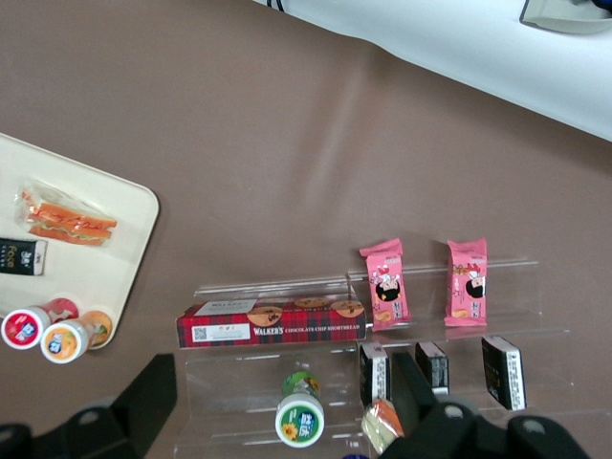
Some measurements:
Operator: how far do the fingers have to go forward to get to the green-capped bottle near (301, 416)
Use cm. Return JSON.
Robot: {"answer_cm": 22.9}
